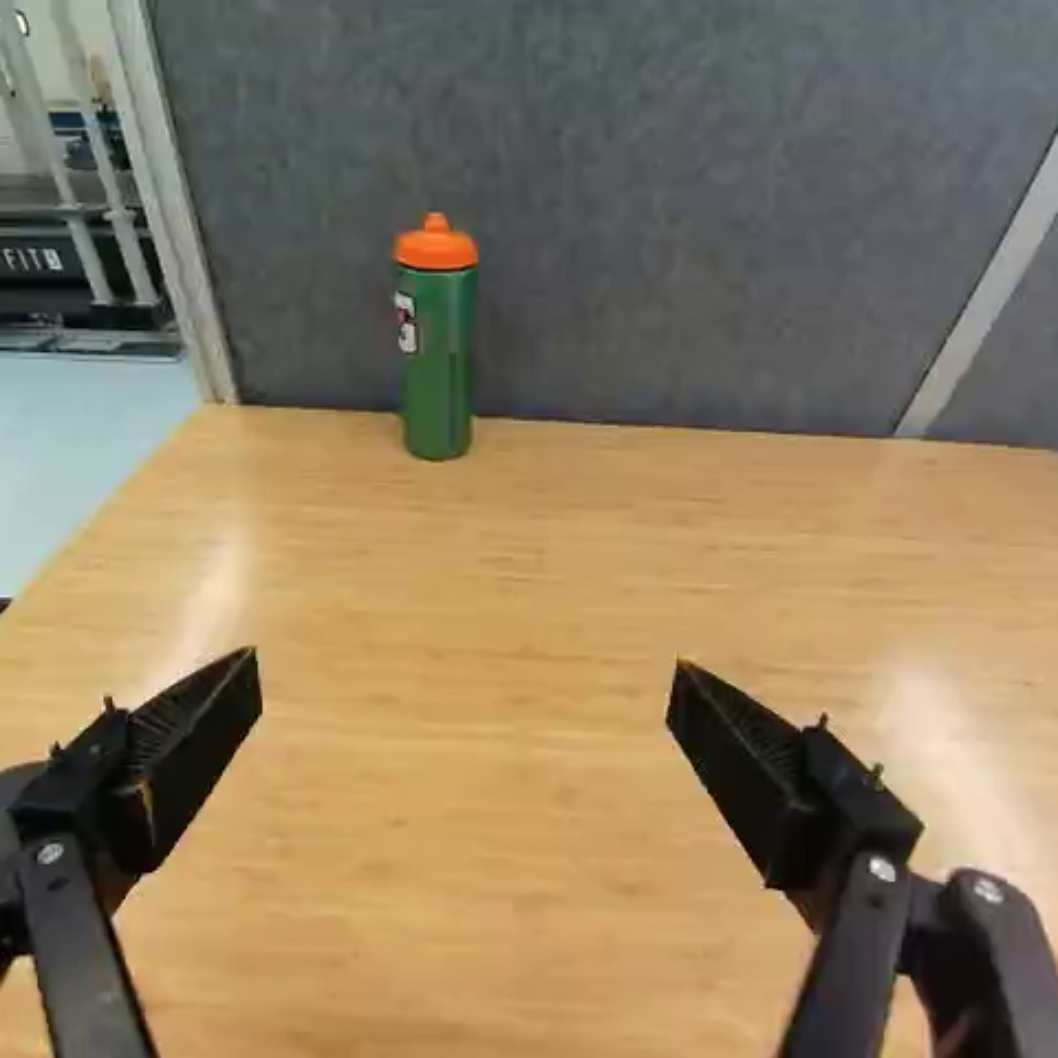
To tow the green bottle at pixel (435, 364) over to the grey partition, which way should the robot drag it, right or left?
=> right
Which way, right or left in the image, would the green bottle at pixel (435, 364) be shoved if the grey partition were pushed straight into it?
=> left
